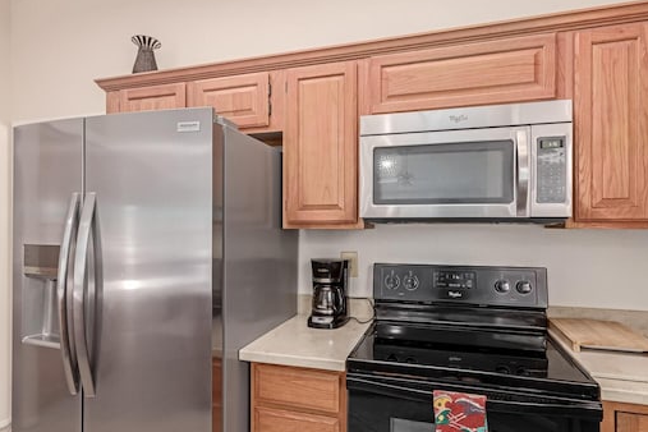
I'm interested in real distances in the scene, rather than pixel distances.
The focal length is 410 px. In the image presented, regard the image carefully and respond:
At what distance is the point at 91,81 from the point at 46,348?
1.90 metres

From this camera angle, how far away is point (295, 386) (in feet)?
4.92

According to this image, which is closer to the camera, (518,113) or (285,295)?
(518,113)

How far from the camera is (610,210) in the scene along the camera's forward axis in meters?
1.49

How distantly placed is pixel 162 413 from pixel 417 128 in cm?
143

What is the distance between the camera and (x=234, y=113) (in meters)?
1.97

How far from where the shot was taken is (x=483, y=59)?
5.35 ft

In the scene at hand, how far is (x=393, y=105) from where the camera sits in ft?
5.69

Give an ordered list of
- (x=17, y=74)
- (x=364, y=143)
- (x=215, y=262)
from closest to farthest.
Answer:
(x=215, y=262) < (x=364, y=143) < (x=17, y=74)

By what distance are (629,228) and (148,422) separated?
1.87 meters

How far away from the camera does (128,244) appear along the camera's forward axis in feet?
4.84

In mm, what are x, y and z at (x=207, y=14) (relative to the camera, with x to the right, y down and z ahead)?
(-689, -1193, 2476)

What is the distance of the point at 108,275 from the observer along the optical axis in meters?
1.49

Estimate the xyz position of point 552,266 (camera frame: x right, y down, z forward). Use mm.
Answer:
(1031, 229, 1849)

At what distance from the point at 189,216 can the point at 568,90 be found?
57.1 inches

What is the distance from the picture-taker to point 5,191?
9.31ft

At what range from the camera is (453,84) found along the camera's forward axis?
166 cm

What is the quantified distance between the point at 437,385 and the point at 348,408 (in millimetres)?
323

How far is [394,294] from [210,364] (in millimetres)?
904

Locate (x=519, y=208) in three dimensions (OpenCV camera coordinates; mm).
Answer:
(731, -25, 1537)

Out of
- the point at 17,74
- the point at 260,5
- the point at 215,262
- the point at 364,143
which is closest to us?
the point at 215,262

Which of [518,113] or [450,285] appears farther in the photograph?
[450,285]

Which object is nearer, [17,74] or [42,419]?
[42,419]
